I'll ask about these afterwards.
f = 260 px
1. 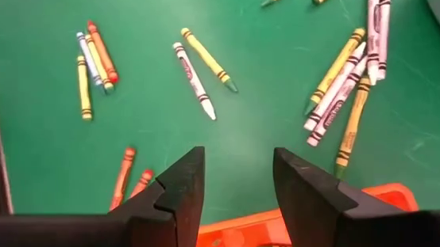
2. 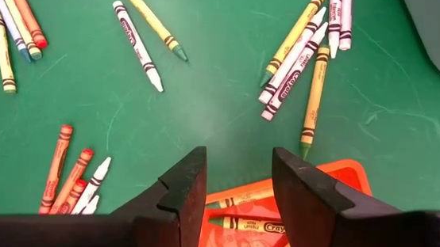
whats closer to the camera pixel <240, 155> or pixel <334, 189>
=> pixel <334, 189>
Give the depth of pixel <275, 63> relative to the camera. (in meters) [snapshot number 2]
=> 0.21 meters
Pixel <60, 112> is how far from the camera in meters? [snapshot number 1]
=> 0.30 meters
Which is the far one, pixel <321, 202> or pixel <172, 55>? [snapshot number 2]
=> pixel <172, 55>
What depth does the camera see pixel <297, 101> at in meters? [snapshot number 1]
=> 0.24 meters
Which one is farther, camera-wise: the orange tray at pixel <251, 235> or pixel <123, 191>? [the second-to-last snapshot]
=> pixel <123, 191>
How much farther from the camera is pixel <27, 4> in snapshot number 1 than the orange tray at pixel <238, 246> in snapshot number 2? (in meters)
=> 0.14 meters
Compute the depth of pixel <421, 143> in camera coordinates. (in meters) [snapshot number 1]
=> 0.21 meters
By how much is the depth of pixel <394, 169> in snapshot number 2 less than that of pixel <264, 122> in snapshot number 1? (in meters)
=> 0.04 meters
